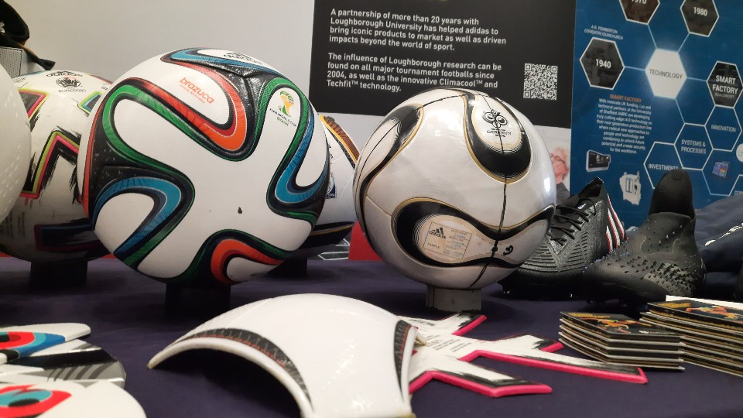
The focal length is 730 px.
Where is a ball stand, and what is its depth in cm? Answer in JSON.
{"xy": [197, 299], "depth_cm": 70.8}
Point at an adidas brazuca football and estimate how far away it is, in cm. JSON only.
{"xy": [203, 167], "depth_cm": 63.8}
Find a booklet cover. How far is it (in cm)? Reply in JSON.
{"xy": [619, 326], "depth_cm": 62.8}
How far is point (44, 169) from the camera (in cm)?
74.0
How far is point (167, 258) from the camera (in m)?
0.66
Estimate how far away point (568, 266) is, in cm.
88.0
